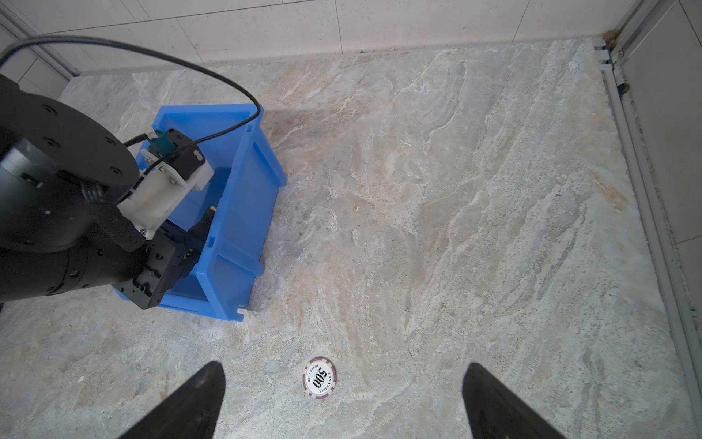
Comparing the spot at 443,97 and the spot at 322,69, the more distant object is the spot at 322,69.
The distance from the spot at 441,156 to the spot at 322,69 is 0.292 metres.
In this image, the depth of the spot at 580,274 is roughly 0.278 metres.
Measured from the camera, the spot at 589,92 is 0.363 metres away.
